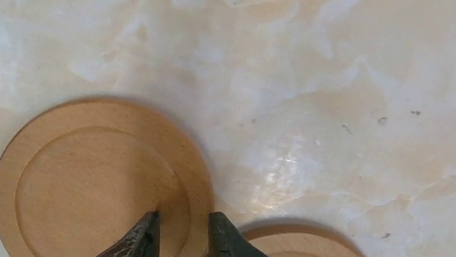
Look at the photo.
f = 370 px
the depth at the light brown coaster near x=79, y=188 (cm)? Number only. 14.9
How far sideways must you move the gripper to be aligned with the light brown coaster near x=79, y=188 (cm)? Number only. Count left as positive. 4.2
